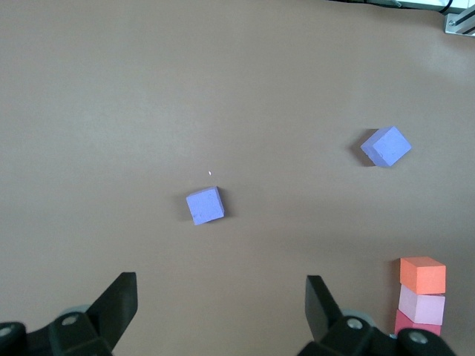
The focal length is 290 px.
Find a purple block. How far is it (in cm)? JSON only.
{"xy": [423, 308], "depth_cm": 60.3}
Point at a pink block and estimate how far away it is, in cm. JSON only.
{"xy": [403, 322], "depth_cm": 64.3}
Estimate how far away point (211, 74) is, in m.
0.621
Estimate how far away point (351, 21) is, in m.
0.619
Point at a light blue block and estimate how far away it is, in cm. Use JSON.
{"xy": [387, 146], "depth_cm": 57.8}
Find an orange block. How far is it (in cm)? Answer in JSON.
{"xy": [423, 274], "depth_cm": 59.8}
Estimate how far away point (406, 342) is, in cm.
9.5
